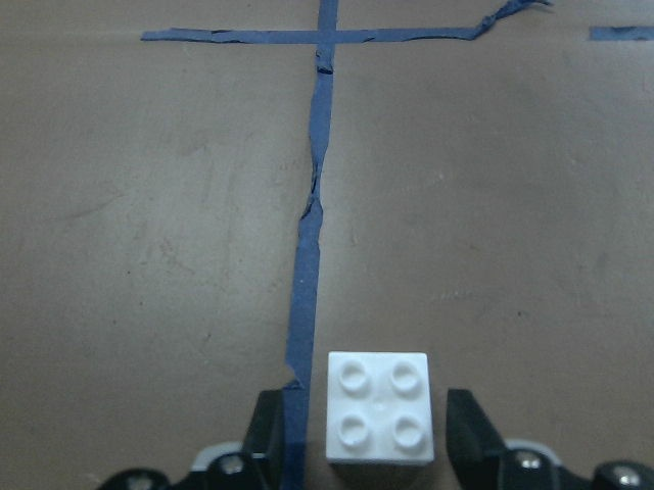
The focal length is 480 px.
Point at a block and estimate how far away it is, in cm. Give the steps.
Location: (378, 390)
Edge pixels: (380, 353), (380, 462)
Span in the image = 462 − 353 = 109 px
True span ≈ 3.2 cm
Distance = focal length × true span / span in the image = 480 × 3.2 / 109 = 14.1 cm
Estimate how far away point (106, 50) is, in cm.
25.9
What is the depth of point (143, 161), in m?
0.222
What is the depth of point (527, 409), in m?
0.162
